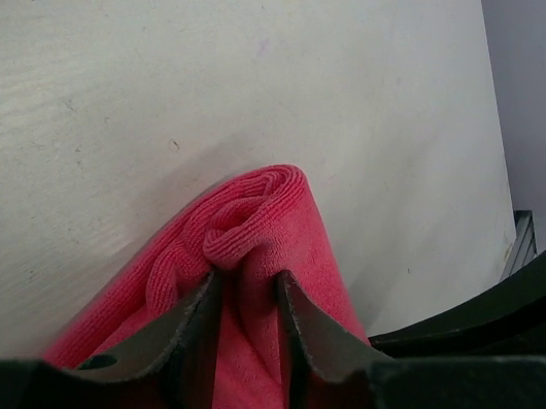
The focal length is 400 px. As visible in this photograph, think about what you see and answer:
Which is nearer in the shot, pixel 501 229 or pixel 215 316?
pixel 215 316

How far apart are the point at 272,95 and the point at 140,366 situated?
16.0 cm

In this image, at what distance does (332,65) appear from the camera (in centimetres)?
24.2

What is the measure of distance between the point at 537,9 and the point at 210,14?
1.545 feet

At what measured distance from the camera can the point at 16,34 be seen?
12.2 centimetres

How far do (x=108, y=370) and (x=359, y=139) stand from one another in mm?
226

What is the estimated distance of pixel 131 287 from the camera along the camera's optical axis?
0.458 ft

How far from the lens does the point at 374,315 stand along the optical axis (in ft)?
0.904

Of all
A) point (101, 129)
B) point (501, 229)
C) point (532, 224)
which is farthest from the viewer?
point (532, 224)

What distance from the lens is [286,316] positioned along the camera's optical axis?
0.336ft

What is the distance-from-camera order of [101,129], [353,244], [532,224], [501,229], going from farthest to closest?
[532,224] > [501,229] > [353,244] > [101,129]

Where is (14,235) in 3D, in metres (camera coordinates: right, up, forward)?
(-0.078, -0.009, 0.120)

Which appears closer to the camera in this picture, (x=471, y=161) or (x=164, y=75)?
(x=164, y=75)

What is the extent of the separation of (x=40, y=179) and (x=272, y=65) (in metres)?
0.124

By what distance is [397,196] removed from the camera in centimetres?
30.1

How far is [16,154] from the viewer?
0.397 feet

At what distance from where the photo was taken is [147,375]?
0.188ft

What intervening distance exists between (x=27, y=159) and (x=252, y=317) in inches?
3.65

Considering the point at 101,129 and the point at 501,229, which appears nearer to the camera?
the point at 101,129

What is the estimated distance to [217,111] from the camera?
7.00 inches

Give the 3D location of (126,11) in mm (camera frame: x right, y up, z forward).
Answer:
(-54, 71, 147)

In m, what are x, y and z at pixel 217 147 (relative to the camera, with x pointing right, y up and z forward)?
(-0.024, 0.025, 0.178)

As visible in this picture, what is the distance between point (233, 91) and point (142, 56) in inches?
1.79
